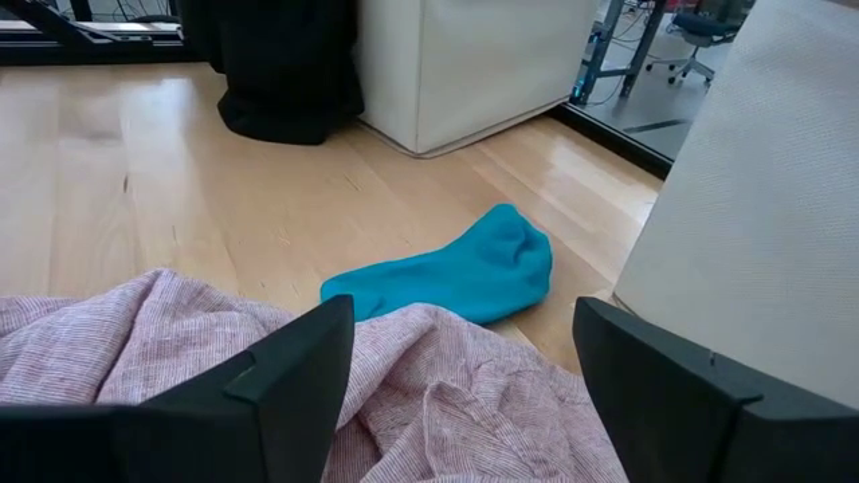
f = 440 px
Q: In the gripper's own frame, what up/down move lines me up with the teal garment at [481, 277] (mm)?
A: 70 mm down
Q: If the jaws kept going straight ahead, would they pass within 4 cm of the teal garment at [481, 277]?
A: No
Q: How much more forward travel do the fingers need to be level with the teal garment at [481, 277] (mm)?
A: 174 mm
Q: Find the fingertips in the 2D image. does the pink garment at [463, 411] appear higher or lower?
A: Lower
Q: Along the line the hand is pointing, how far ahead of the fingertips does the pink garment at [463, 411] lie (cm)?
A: 4.1 cm
